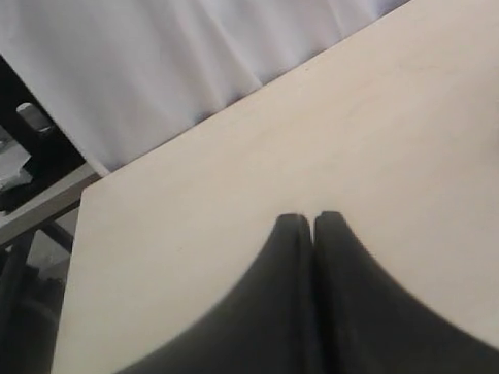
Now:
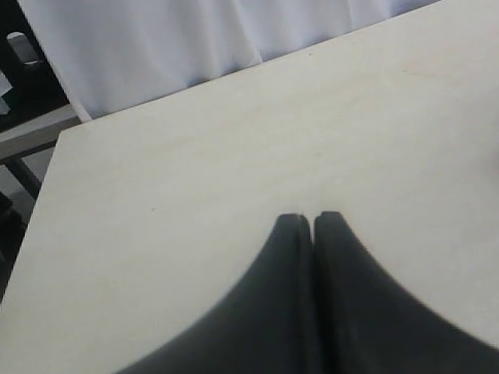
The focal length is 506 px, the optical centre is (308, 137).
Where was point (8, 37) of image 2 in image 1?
[18, 109]
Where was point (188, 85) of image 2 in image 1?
[195, 122]
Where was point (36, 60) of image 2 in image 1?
[48, 126]
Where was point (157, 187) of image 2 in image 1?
[180, 227]
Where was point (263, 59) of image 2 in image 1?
[262, 83]
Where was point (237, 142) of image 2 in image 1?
[250, 169]
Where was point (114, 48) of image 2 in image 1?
[118, 101]
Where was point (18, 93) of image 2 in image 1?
[37, 160]
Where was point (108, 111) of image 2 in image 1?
[124, 162]
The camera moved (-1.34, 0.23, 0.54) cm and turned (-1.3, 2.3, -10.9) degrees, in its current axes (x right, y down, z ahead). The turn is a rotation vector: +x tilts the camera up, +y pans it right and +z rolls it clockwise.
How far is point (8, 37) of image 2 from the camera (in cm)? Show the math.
Same point in image 1: (18, 109)
Lens distortion: small
With the camera's turn undone = (18, 109) rotated by (1.3, -2.3, 10.9) degrees = (2, 39)
Shift in x = 2 - 8 = -6 px, too small to triangulate
Estimated depth ≈ 70.9 cm
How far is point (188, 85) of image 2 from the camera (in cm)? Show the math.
Same point in image 1: (195, 122)
Lens distortion: small
With the camera's turn undone = (195, 122) rotated by (1.3, -2.3, 10.9) degrees = (179, 87)
Shift in x = 179 - 188 = -9 px, too small to triangulate
Estimated depth ≈ 68.7 cm
